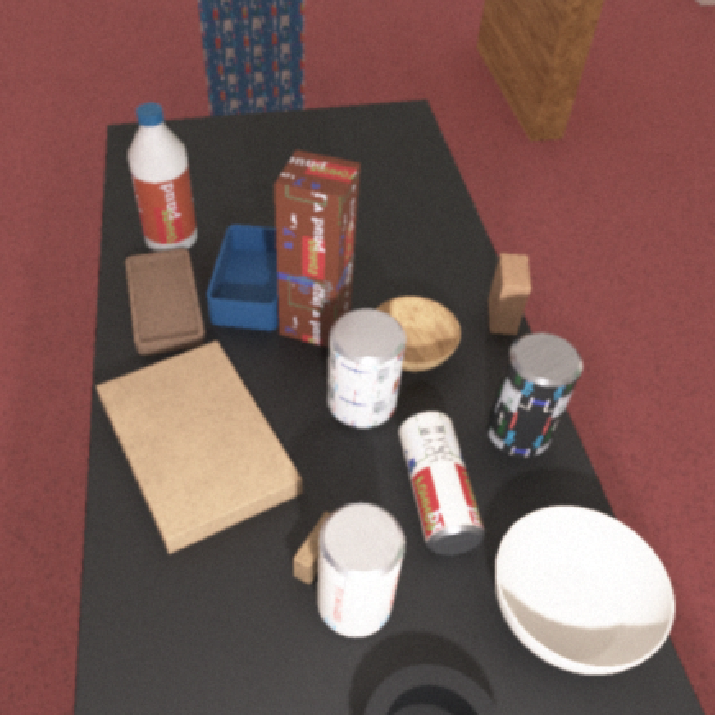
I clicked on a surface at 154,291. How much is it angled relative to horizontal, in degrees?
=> 0
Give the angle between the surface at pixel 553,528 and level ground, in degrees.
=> 68
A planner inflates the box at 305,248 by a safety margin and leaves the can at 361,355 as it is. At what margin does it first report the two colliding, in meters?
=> 0.045
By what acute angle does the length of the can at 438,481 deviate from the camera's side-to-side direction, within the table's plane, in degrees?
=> 81
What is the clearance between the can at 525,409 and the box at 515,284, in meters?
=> 0.109
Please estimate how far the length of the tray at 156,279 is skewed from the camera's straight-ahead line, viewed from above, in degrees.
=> 19
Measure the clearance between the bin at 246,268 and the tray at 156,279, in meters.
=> 0.010
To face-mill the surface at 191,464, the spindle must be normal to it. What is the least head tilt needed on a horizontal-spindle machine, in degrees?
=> 90
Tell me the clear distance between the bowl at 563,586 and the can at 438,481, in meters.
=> 0.023
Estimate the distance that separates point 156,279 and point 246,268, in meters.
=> 0.114
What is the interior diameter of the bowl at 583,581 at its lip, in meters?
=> 0.139
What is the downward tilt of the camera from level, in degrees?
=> 49
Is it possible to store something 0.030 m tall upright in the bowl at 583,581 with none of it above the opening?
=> Yes.
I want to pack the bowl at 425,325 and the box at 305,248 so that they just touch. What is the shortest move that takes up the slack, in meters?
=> 0.033
